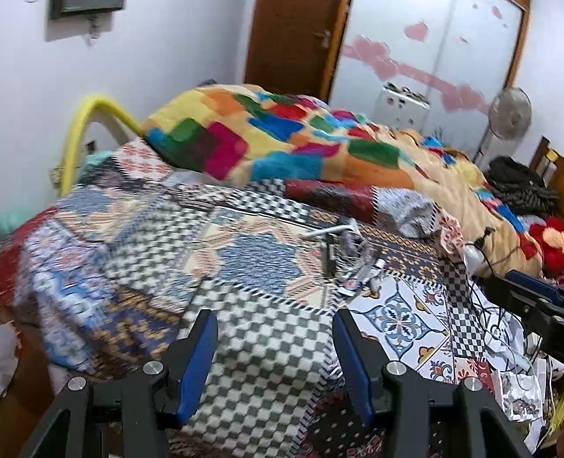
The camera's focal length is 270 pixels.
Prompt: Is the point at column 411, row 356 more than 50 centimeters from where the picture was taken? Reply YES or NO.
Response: NO.

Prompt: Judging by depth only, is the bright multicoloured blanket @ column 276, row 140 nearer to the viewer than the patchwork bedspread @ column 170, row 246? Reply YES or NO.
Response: NO.

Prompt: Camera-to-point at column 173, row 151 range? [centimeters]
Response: Estimated at 71.1 centimeters.

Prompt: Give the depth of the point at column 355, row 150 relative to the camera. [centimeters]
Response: Close to 64.0 centimeters.

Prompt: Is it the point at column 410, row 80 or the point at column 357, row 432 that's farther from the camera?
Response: The farther one is the point at column 410, row 80.

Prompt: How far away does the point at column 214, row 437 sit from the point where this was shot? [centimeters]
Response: The point at column 214, row 437 sits about 26.8 centimeters away.

